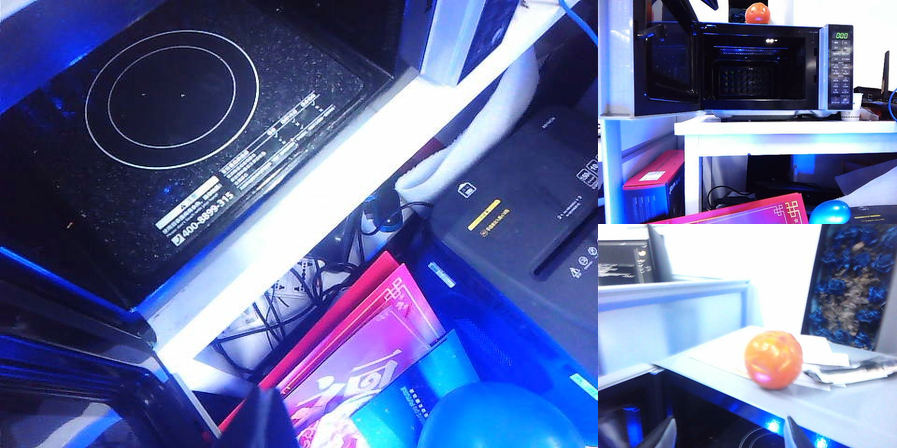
> In this picture, how far from the camera is the black induction cooktop near 178,140? Round it.
37cm
> Estimate the distance from the camera to the spot at pixel 518,82. Round it.
66cm
> Can you tell how far the spot at pixel 19,75 is from the camera? Round it.
40cm
> Depth of the spot at pixel 262,405 from the viewer? Round it.
9cm
> Is the spot at pixel 104,227 located more distant from the camera compared to the spot at pixel 414,166?
no
> Between the spot at pixel 414,289 and the spot at pixel 111,171, which is further from where the shot was taken?
the spot at pixel 414,289
> Please give distance of the black induction cooktop near 178,140 from the spot at pixel 262,405. Round it.
32cm
